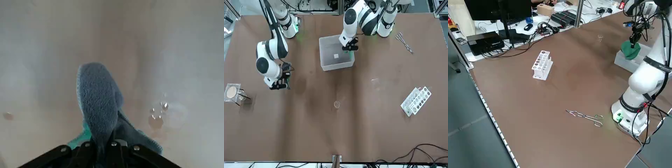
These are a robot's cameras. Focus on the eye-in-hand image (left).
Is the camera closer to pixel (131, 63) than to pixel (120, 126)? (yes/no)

no

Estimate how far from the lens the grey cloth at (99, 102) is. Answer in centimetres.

12.7 cm

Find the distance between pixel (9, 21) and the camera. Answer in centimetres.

21.3 cm

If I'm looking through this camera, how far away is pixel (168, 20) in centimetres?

22.3 cm

